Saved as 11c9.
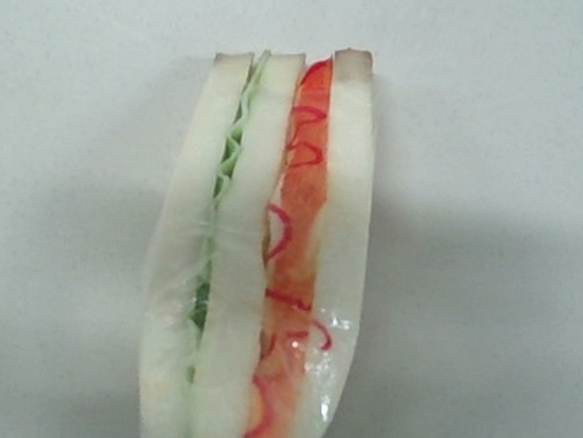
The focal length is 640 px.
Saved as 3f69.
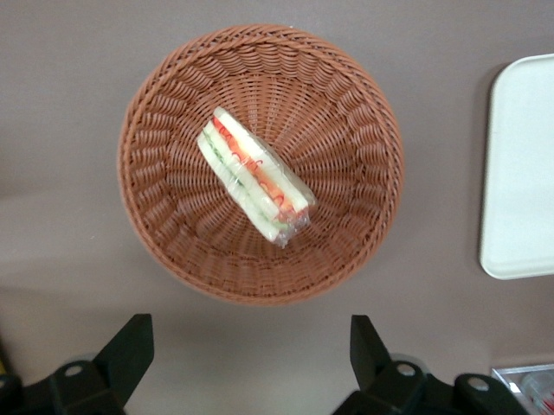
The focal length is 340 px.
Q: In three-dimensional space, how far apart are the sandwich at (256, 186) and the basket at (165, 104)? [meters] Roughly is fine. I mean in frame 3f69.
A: 0.14 m
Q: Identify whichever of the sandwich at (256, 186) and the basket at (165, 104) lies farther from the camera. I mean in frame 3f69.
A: the basket
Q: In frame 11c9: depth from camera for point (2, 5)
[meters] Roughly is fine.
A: 0.19 m
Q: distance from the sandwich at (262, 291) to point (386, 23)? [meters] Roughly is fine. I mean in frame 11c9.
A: 0.10 m
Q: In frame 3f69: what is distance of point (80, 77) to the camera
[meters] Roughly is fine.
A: 0.36 m
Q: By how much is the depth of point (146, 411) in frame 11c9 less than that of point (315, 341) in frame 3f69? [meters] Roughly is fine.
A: 0.34 m
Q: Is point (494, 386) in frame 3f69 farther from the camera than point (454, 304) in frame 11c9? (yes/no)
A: no
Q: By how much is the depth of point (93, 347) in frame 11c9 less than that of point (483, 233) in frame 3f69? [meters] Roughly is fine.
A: 0.20 m
